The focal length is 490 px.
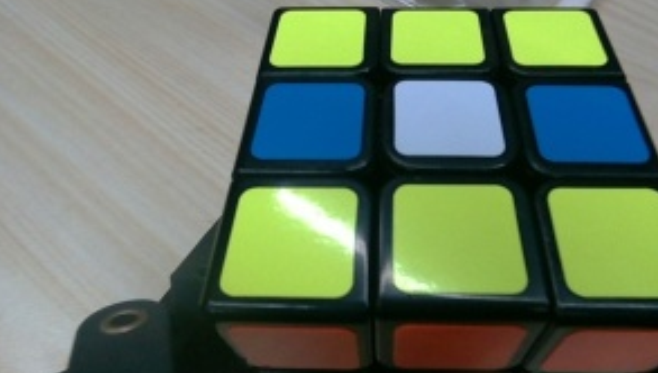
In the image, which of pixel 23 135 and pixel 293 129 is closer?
pixel 293 129

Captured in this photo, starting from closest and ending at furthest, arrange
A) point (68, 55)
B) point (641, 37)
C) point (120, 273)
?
point (120, 273), point (641, 37), point (68, 55)

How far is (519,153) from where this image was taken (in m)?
0.07

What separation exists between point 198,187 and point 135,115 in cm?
4.2

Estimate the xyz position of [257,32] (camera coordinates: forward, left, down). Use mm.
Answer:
(205, 29, -63)

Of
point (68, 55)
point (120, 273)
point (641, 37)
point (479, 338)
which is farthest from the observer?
point (68, 55)

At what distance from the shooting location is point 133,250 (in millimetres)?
162

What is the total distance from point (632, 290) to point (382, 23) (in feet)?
0.20

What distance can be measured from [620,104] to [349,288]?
0.173 ft

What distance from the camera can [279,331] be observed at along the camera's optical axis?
62mm

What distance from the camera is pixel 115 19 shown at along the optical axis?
0.21 metres

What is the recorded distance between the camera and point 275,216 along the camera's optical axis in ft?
0.22

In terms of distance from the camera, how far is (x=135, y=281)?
15.7cm

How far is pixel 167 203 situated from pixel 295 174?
11.0 centimetres

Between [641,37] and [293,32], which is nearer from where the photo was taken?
[293,32]

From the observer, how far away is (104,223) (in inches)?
6.60

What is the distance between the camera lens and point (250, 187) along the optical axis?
7.1 cm

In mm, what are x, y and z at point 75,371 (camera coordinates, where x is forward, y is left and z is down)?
(61, 30, 22)

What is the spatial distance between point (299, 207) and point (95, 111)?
15.2 cm

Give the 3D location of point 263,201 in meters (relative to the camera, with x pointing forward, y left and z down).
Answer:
(0.069, 0.009, 0.002)

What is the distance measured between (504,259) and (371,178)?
22 millimetres

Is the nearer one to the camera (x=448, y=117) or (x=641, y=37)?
(x=448, y=117)

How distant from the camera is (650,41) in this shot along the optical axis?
0.606 ft
